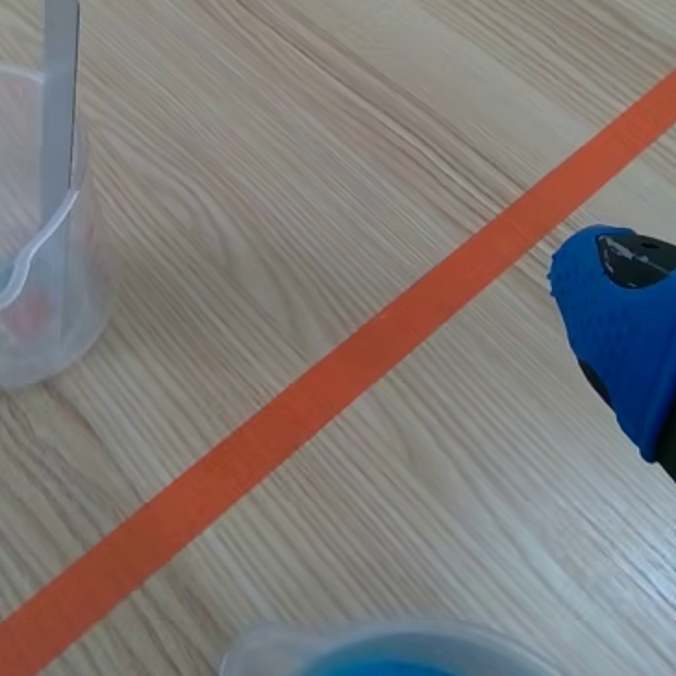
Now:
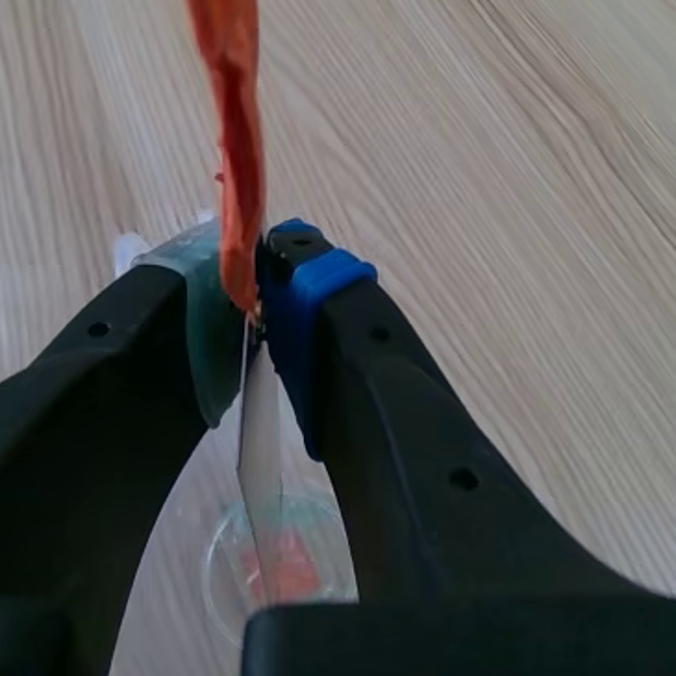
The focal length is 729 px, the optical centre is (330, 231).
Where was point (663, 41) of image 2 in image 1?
out of view
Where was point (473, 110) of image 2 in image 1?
out of view
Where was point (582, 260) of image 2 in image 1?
[229, 66]
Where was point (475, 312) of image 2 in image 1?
[154, 115]
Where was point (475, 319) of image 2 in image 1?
[155, 120]
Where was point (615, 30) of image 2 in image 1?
out of view
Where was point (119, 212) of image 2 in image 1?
out of view
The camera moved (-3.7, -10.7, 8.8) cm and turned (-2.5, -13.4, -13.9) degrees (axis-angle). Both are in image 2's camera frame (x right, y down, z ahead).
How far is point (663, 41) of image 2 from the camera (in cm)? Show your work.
Match in image 1: out of view, so can't triangulate
Estimated depth ≈ 31.7 cm
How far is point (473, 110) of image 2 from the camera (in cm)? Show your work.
Match in image 1: out of view, so can't triangulate
Estimated depth ≈ 30.6 cm
